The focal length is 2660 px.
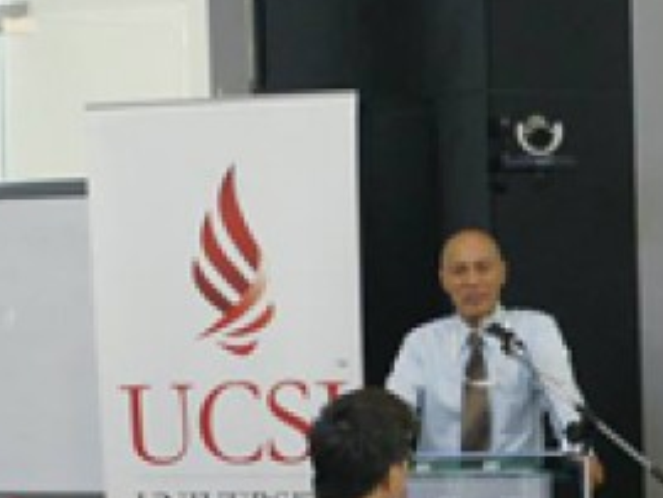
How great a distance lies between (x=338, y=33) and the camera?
7.85 m

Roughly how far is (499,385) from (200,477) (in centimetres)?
82

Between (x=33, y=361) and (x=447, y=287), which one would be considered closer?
(x=447, y=287)

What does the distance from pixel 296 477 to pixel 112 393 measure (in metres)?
0.61

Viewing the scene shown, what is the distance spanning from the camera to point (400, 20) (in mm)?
7751

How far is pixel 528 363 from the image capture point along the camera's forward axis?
6.36 m

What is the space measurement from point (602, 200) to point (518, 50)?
525 mm

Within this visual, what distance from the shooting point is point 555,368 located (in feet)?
22.8

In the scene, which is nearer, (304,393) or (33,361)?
(304,393)

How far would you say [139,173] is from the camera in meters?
7.20

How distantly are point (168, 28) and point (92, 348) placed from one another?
1.73 m

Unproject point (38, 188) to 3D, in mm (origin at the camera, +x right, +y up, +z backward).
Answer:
(-900, 185, -8275)

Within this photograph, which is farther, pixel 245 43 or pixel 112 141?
pixel 245 43

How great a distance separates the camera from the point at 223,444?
276 inches

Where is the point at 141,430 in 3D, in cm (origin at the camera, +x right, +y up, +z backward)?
(-50, -48, -712)

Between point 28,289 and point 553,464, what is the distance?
2.49 m

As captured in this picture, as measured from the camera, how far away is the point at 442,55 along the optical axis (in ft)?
25.0

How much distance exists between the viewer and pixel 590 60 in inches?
303

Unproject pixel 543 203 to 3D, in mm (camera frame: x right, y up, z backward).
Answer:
(601, 130, -7549)

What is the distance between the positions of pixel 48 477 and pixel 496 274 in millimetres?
1914

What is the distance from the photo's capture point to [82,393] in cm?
814
